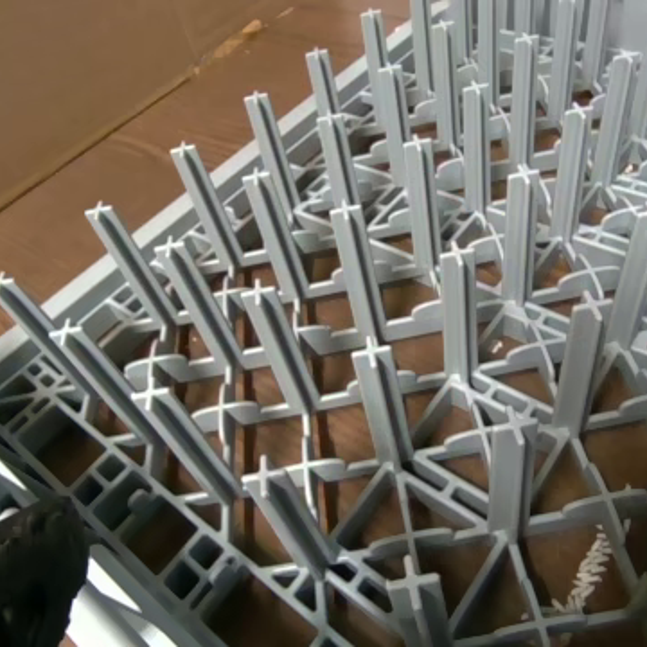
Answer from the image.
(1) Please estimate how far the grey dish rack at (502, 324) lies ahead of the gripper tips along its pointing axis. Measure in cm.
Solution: ~18.9 centimetres.
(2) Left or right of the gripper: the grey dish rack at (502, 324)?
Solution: Right.
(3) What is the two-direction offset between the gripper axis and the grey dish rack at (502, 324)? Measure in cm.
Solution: Right 6.9 centimetres and down 5.5 centimetres.
